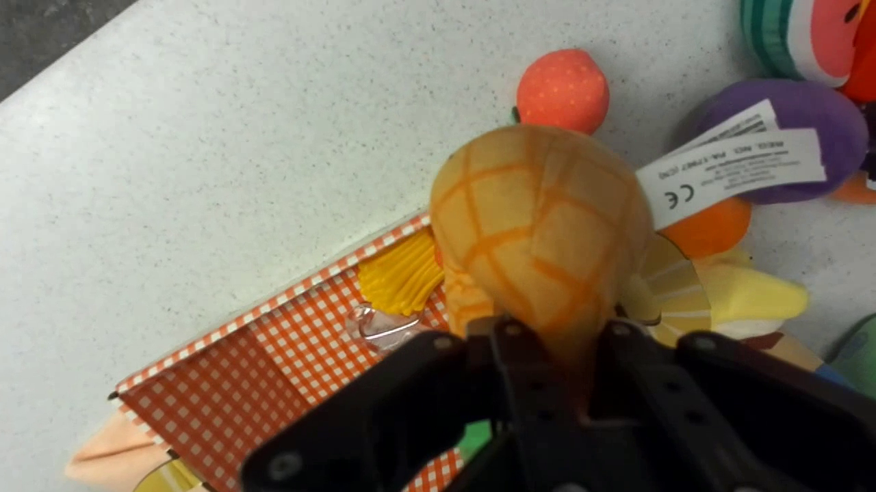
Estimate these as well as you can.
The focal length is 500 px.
(1) Give me the range from the camera to the pineapple plush at <540, 219>. I need it in centimeters.
Solution: 13.5 centimeters
(2) What's the length of the vector from the orange plush at <716, 229> to the pineapple plush at <540, 219>, in centimeters?
Solution: 22.1 centimeters
(3) How broad is the pineapple plush at <540, 219>, in centimeters?
Solution: 6.6 centimeters
(4) distance camera the orange plush at <716, 229>
I need it in centimeters.
Solution: 30.6 centimeters
